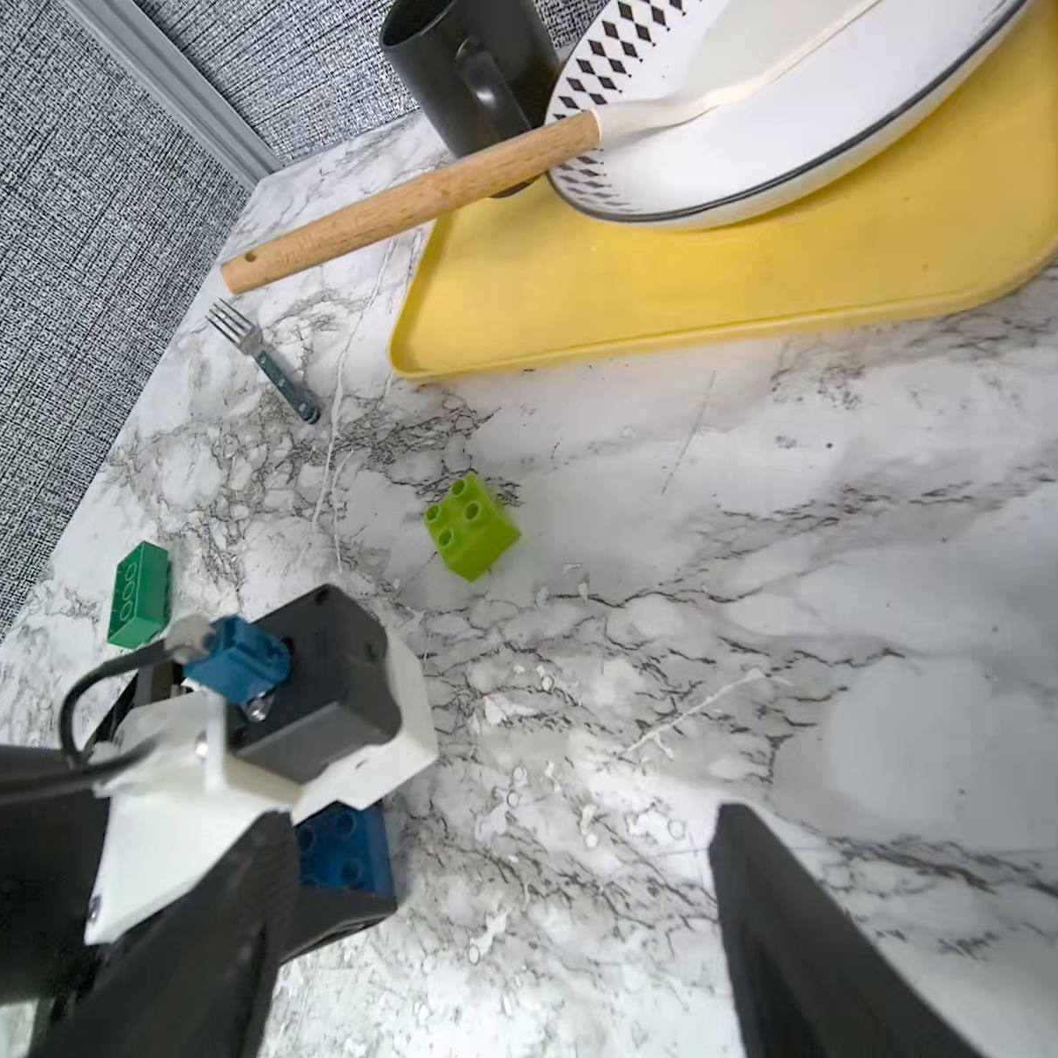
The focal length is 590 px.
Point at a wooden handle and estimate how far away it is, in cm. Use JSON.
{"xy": [533, 152], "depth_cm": 27.7}
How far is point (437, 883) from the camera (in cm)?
22.4
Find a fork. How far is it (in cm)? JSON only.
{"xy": [234, 324], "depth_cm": 54.3}
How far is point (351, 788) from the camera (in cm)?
16.5
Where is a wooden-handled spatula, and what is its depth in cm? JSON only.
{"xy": [763, 34], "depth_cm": 28.2}
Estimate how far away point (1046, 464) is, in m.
0.168
